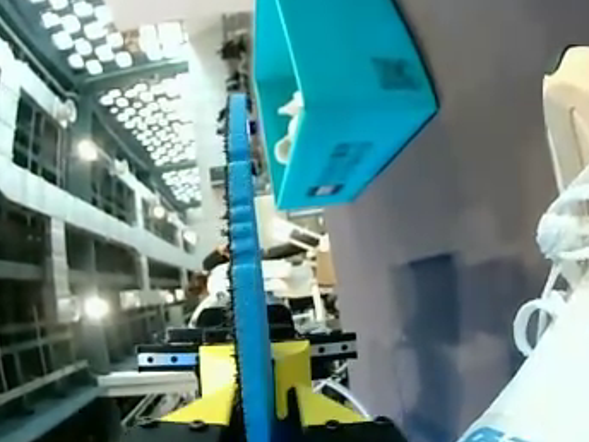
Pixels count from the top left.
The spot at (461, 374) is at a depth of 340 mm.
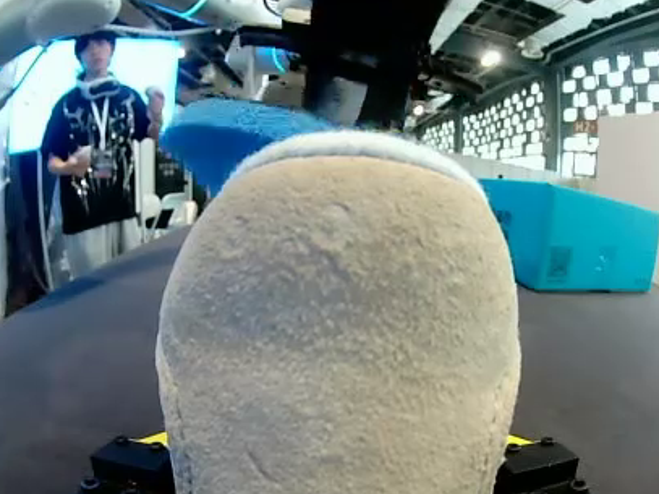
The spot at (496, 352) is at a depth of 55 mm.
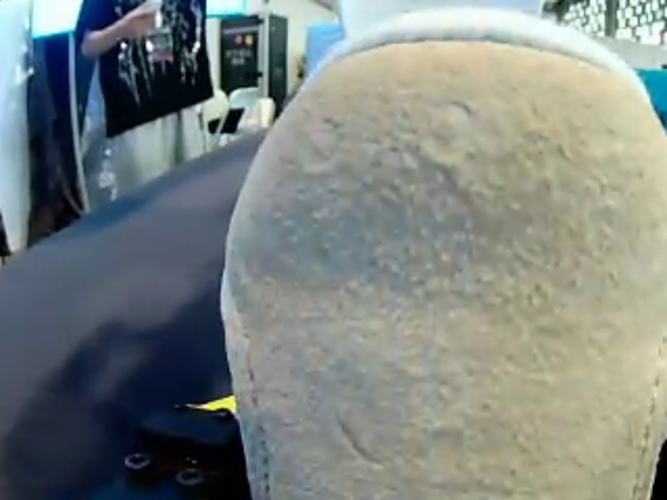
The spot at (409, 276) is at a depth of 50 mm.
